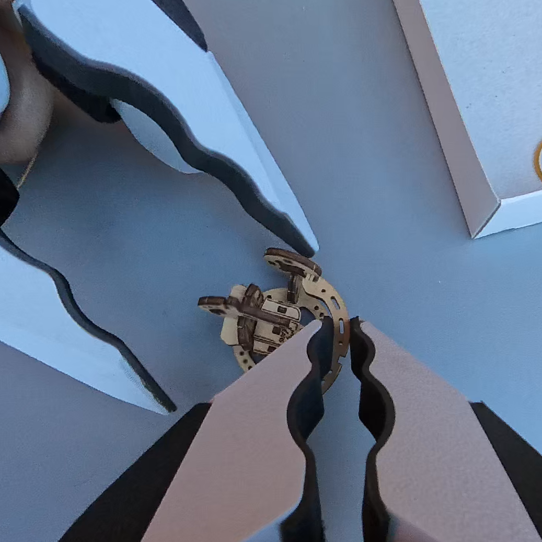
Comparing how far the point at column 302, row 407 and the point at column 307, row 278 are from the camera, the farther is the point at column 307, row 278.
Comparing how far the point at column 168, row 190 and the point at column 452, row 345 are from the camera, the farther is the point at column 168, row 190.
Comparing how far the point at column 87, row 61 and the point at column 410, row 90 are from the camera, the farther is the point at column 410, row 90.
From the lens, the point at column 380, row 272 is about 6.9 inches away.
The distance from the point at column 302, row 407 to the point at column 307, row 278 is 2.7 inches.
The real-world distance between the point at column 168, row 190 and the point at column 410, row 90 is approximately 4.5 inches.
The distance of the point at column 380, row 272 from the point at column 452, row 345 is about 1.7 inches.
